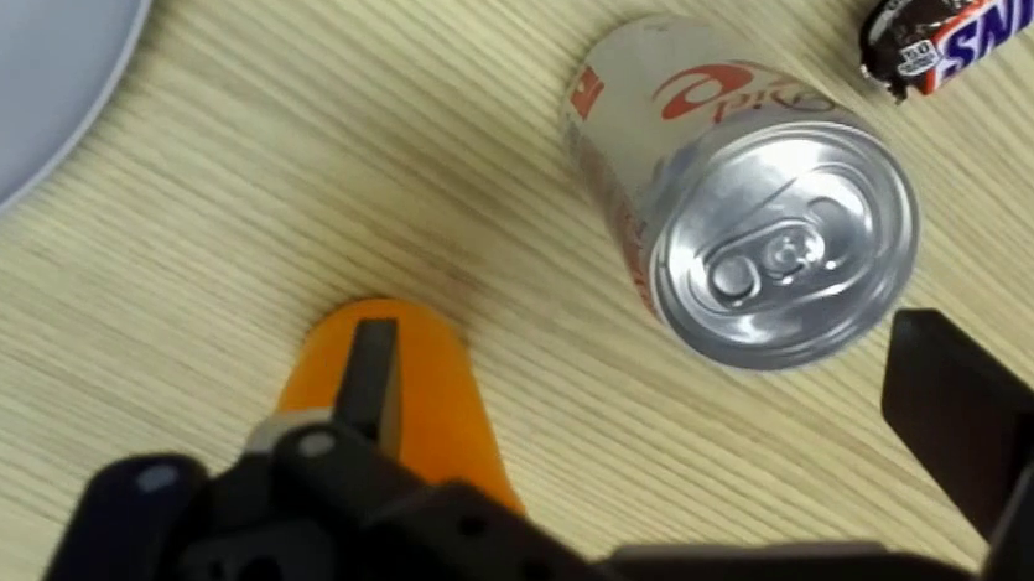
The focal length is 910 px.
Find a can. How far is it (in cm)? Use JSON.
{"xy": [748, 185], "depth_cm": 16.9}
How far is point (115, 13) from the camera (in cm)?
24.3
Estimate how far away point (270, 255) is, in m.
0.28
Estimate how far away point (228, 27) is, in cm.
25.5
